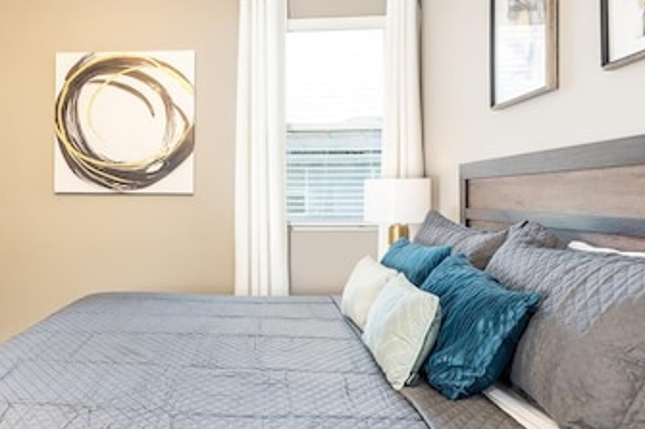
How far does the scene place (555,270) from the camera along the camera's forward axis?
4.86 ft

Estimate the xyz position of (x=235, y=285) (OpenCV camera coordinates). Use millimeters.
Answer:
(-628, 493, 3471)

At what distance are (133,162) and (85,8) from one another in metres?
1.16

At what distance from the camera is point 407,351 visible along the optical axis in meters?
1.53

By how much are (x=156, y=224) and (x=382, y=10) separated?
215cm

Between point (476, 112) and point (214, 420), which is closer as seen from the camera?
point (214, 420)

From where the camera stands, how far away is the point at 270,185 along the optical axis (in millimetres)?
3459

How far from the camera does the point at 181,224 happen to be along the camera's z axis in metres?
3.46

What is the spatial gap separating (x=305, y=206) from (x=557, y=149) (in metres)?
1.93

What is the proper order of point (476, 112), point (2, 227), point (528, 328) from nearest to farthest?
point (528, 328) → point (476, 112) → point (2, 227)

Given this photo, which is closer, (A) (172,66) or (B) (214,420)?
(B) (214,420)

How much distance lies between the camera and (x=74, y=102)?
3.29 metres

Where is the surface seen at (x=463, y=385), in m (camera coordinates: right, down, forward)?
(0.33, 0.43, 1.42)

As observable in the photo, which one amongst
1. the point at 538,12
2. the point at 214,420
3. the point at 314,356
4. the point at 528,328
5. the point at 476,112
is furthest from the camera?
the point at 476,112

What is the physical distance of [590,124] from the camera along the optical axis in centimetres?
189

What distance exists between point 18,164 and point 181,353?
2488 mm

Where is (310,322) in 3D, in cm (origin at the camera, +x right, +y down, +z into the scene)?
(-8, 46, 224)

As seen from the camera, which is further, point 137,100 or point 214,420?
point 137,100

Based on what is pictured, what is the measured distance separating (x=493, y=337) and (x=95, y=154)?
288 cm

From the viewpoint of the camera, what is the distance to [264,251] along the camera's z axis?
3.46m

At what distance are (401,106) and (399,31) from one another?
0.50 m

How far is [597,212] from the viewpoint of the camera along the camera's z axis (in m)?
1.77

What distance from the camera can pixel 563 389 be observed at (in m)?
1.25
